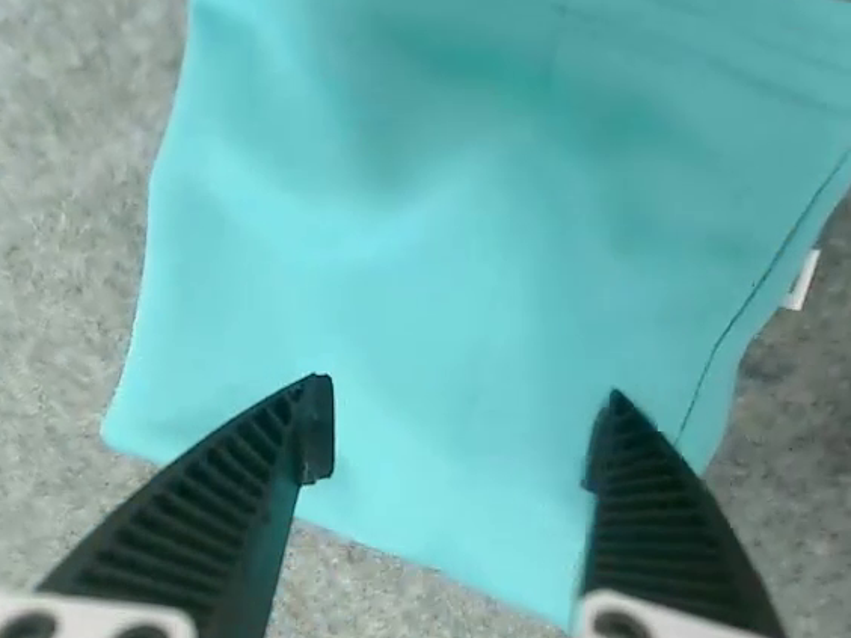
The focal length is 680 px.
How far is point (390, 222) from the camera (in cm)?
16.9
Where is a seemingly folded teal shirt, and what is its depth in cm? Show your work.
Pixel: (459, 168)
Edges: (149, 188), (782, 301)
Size in the image = √((782 − 149)² + (301 − 188)²) = 643 px
Physical size ≈ 16.5 cm
Depth = focal length × physical size / size in the image = 680 × 16.5 / 643 = 17.4 cm
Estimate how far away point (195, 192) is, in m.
0.187
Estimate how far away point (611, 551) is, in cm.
8.7
